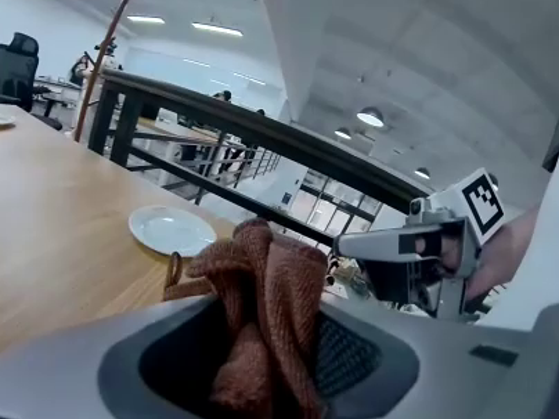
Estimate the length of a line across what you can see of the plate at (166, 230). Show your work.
Real size ≈ 14.6 cm
Edge pixels: (129, 225), (214, 237)
Apparent size = √((214 − 129)² + (237 − 225)²) = 86 px
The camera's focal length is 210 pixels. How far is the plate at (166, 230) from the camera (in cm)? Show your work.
Distance = focal length × real size / apparent size = 210 × 14.6 / 86 = 35.7 cm
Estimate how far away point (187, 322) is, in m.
0.077
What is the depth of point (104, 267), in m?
0.217
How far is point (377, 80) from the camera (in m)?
3.604
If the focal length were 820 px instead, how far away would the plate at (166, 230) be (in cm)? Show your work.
Distance = focal length × real size / apparent size = 820 × 14.6 / 86 = 139.2 cm
